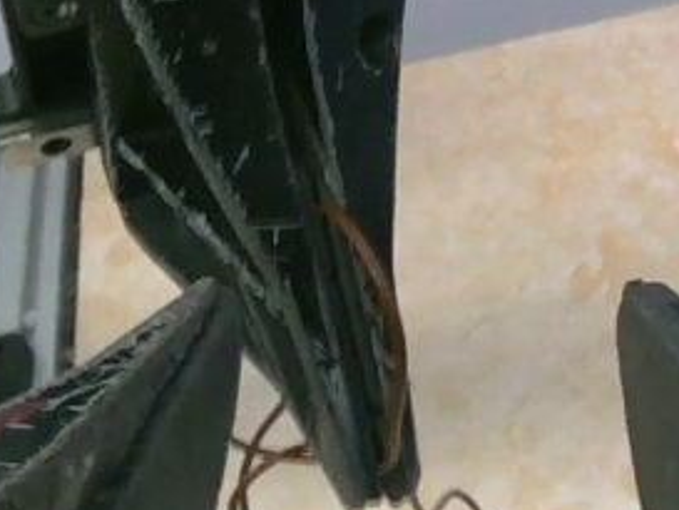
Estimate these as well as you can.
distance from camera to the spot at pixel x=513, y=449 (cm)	46
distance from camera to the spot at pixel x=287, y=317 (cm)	18
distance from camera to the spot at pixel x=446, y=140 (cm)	61
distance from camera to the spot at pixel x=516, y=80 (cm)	64
